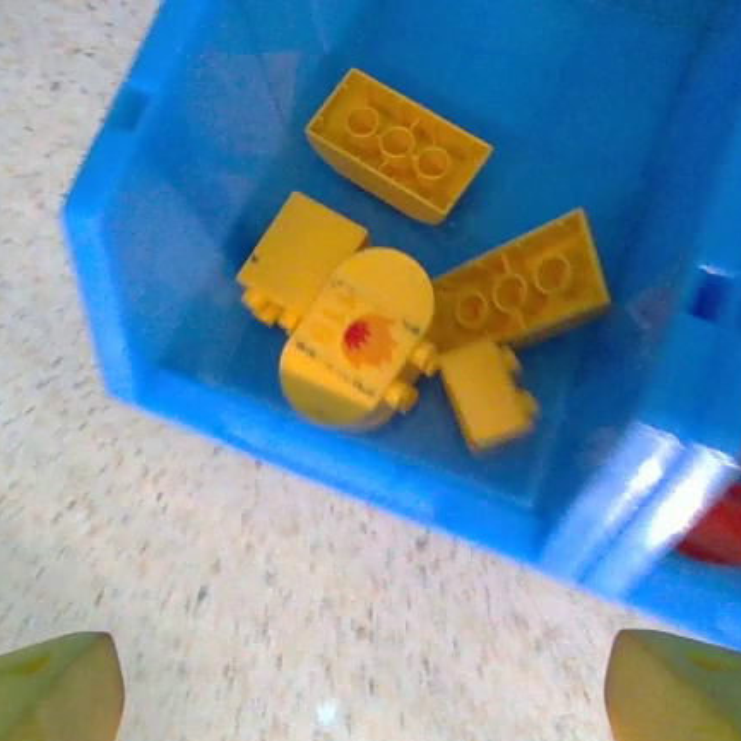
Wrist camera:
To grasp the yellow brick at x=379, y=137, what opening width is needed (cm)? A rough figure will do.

4 cm or so.

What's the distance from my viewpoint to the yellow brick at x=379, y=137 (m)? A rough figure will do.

Its depth is about 0.25 m.

